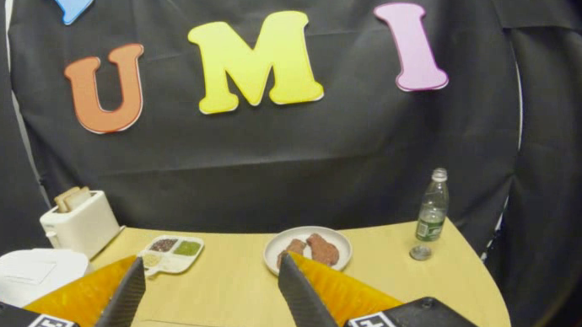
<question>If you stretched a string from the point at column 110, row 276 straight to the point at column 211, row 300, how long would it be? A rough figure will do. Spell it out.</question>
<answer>seventeen inches</answer>
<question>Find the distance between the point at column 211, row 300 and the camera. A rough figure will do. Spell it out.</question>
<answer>eighteen inches</answer>
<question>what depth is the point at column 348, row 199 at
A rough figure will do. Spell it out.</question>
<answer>thirty-one inches</answer>
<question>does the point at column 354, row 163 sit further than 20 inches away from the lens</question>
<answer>yep</answer>
